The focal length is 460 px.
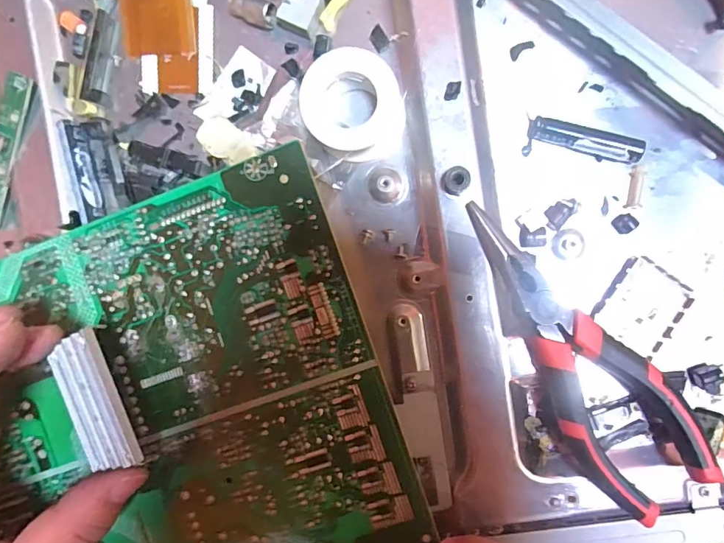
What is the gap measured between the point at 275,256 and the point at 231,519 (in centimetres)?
12.0

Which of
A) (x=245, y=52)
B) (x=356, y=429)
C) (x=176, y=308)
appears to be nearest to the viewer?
(x=356, y=429)

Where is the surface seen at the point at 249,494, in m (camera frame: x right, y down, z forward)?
(-0.049, 0.100, 0.205)

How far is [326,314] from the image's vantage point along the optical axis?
0.666 feet

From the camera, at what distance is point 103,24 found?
0.248 metres

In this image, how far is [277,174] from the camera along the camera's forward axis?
20.9cm

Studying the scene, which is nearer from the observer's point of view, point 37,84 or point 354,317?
point 354,317

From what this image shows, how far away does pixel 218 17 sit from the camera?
24.4 centimetres

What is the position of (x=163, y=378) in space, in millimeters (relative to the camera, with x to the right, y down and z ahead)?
(-88, 50, 217)

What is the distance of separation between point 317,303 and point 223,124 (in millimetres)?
100

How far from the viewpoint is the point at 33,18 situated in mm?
252

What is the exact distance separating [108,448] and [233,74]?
0.176m

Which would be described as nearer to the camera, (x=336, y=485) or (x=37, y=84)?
(x=336, y=485)

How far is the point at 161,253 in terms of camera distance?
220 mm

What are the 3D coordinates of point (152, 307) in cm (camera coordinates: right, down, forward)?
(-9.3, 1.8, 22.0)

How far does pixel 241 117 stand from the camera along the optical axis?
0.788 feet

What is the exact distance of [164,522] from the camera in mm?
213

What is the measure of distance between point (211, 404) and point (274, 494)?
49 mm

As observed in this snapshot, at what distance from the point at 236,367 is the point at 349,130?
117 mm

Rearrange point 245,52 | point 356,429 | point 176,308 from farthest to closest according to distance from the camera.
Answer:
point 245,52, point 176,308, point 356,429

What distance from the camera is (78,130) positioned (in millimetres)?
244

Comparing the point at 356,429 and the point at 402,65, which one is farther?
the point at 402,65

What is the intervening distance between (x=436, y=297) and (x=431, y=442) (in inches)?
2.75
